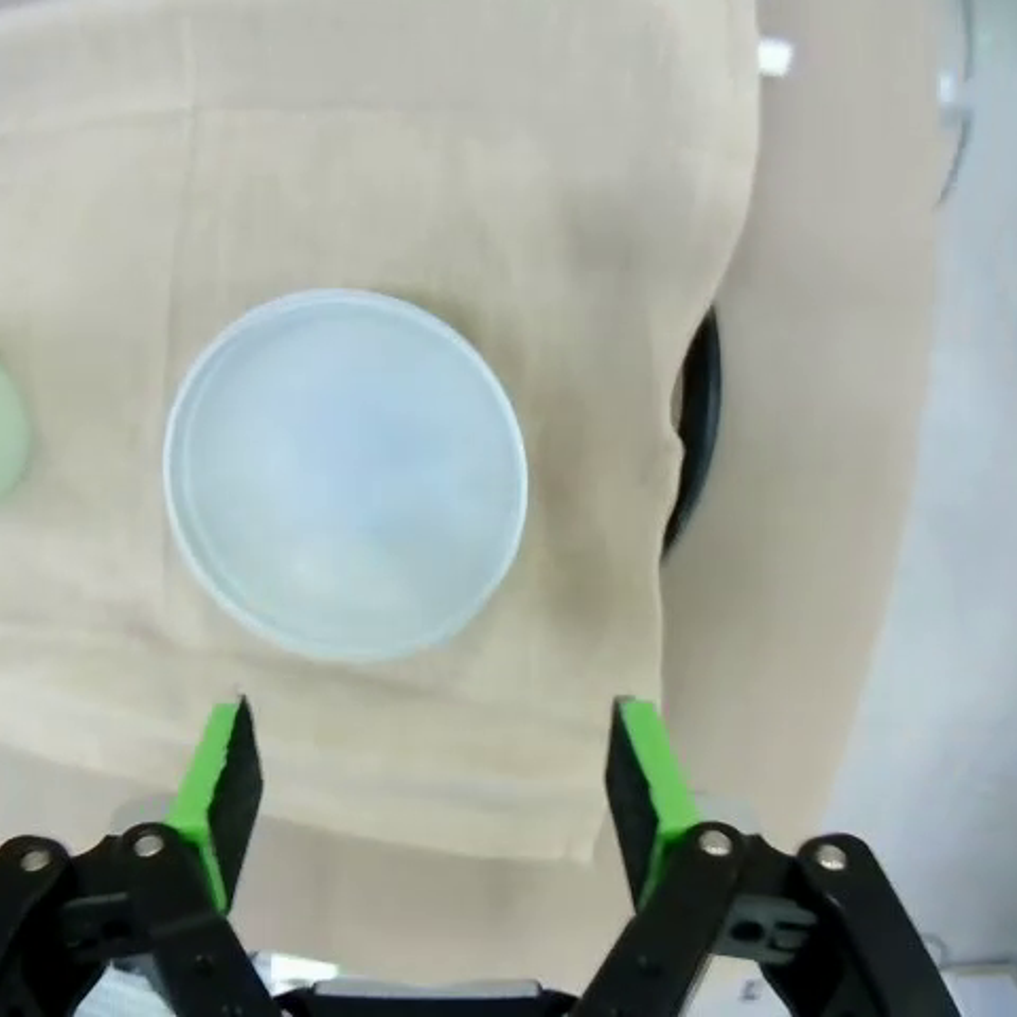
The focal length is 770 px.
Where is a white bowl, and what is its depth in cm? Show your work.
Pixel: (348, 473)
Endpoints: (345, 291), (345, 659)
Size in pixels = 659 - 291 = 368 px
Actual size ≈ 12.9 cm
Depth = focal length * actual size / size in pixels = 770 * 12.9 / 368 = 27.0 cm
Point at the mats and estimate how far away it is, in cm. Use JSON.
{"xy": [698, 445], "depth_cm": 23.3}
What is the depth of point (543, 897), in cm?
32.4
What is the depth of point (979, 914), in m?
1.266
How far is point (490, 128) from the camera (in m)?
0.234
